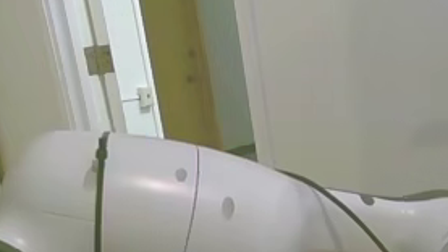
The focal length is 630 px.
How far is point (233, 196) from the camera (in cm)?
39.7
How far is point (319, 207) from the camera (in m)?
0.523
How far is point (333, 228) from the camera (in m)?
0.540
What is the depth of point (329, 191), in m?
0.541
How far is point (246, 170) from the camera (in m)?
0.417
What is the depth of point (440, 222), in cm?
53.9
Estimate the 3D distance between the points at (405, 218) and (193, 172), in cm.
22.8
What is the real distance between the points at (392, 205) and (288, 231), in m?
0.173
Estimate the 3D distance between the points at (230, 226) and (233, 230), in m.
0.003
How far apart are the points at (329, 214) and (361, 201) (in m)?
0.037
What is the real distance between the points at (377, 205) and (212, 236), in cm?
21.1
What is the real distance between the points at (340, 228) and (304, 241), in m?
0.040
